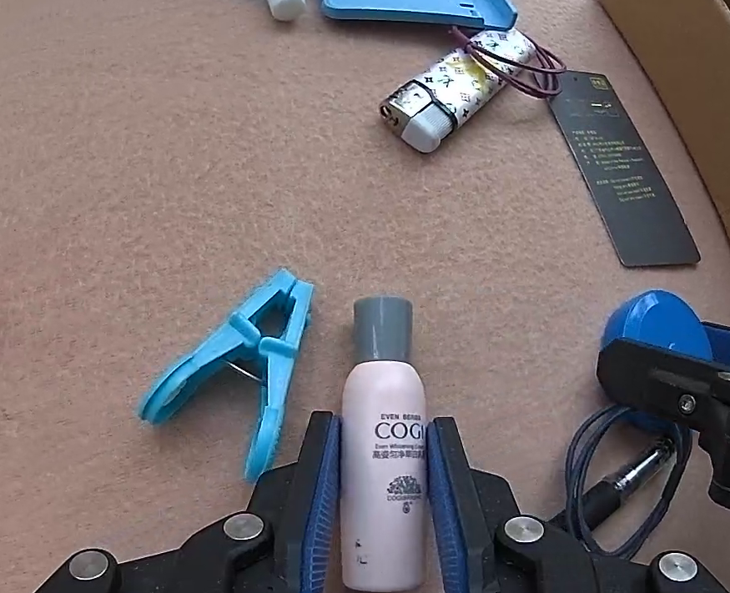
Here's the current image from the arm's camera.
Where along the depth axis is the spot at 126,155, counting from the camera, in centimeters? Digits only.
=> 13.5
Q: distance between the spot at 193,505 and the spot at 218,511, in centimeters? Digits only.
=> 0.6
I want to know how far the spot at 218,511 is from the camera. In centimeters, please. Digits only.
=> 11.4
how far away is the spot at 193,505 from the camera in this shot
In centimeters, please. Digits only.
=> 11.3
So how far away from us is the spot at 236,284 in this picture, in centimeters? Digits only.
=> 13.3
